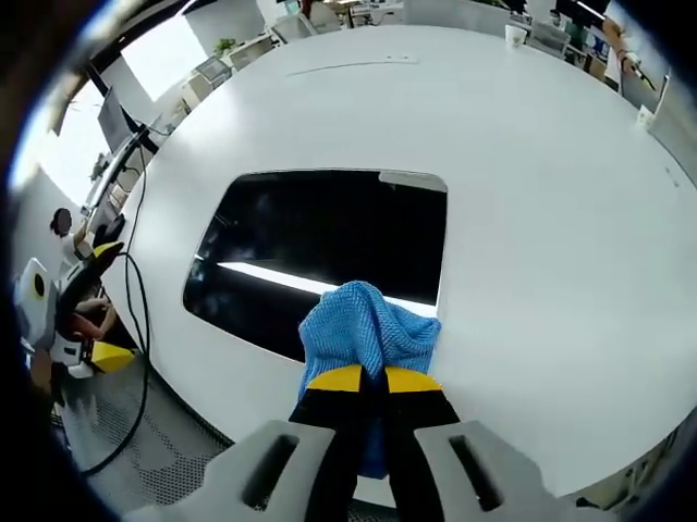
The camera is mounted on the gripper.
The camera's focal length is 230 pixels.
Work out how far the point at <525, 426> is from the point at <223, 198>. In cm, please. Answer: ~35.0cm
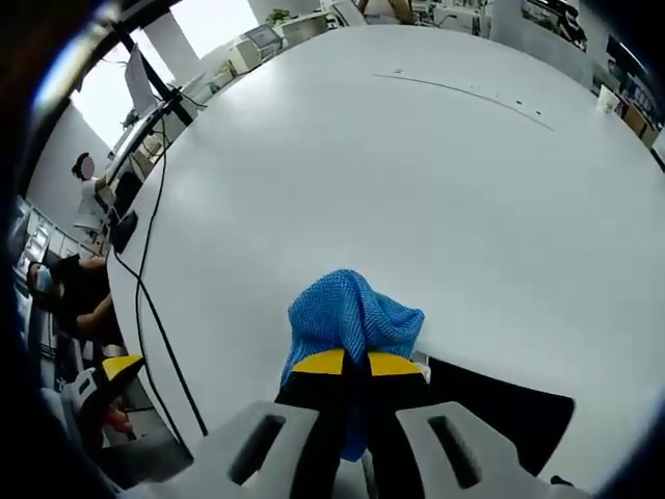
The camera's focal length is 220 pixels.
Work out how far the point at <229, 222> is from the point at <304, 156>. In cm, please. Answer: ~10.4cm
